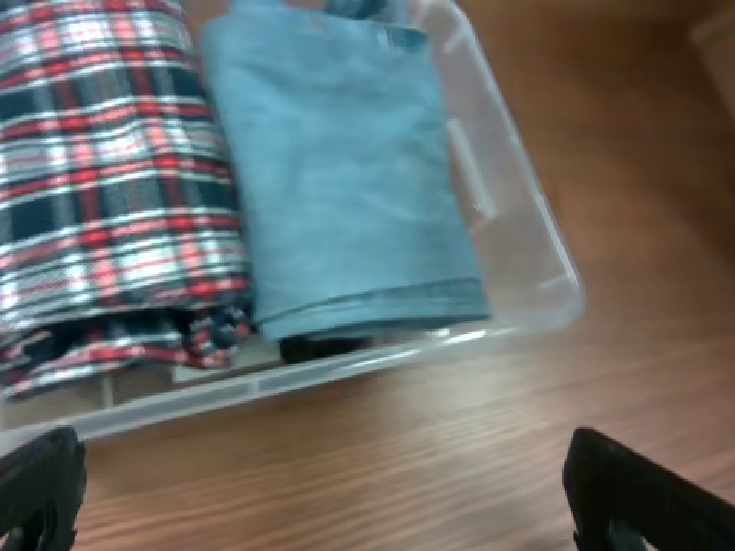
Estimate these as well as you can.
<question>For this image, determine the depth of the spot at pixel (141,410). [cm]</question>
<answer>~20.2 cm</answer>
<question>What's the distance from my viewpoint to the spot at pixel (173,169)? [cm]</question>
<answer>~25.7 cm</answer>
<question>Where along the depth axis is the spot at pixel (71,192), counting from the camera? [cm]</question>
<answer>~23.1 cm</answer>
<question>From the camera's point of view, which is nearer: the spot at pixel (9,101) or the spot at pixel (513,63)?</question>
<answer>the spot at pixel (9,101)</answer>
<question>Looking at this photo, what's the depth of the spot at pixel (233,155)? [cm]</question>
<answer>~28.5 cm</answer>
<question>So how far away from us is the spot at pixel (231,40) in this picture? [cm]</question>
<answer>~29.6 cm</answer>
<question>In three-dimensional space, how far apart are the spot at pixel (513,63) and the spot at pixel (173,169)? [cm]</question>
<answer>~51.7 cm</answer>
